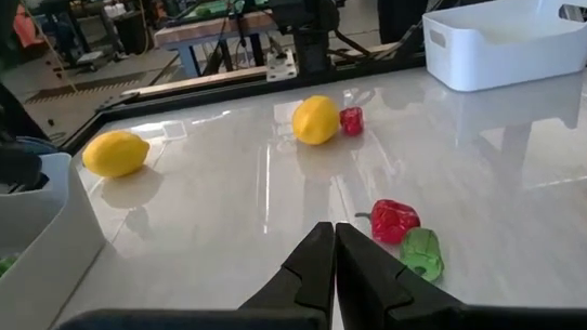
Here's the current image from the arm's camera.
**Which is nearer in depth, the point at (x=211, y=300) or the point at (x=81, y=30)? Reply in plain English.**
The point at (x=211, y=300) sits closer.

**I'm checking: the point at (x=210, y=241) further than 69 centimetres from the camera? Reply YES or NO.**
NO.

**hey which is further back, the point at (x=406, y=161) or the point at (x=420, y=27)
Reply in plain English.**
The farther one is the point at (x=420, y=27).

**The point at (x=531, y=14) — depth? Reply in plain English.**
Looks like 50.7 centimetres.

